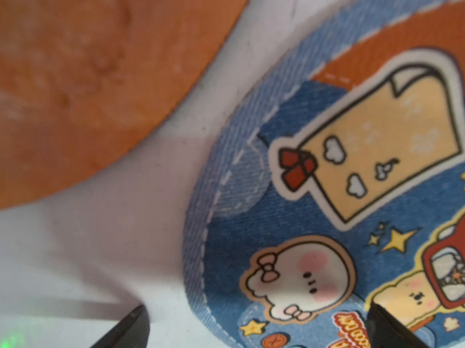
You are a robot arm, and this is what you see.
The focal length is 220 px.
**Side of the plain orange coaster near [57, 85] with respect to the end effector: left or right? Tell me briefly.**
Easy: left.

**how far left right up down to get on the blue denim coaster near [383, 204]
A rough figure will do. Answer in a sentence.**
I'd say 4 centimetres to the right and 5 centimetres up.

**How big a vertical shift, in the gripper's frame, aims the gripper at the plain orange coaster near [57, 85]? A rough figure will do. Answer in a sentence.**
I'd say 9 centimetres up.

